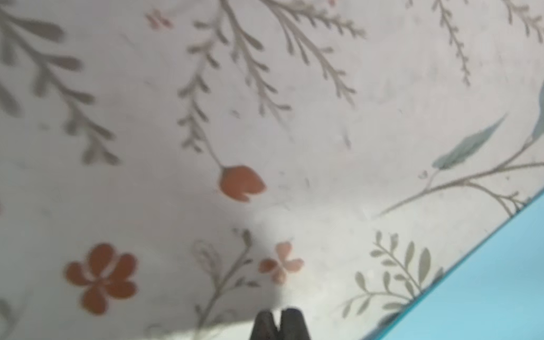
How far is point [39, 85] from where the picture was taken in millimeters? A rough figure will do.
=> about 73 mm
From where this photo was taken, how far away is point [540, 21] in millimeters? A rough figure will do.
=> about 102 mm
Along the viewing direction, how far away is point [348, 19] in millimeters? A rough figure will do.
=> about 86 mm
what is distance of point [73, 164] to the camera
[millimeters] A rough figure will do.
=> about 80 mm
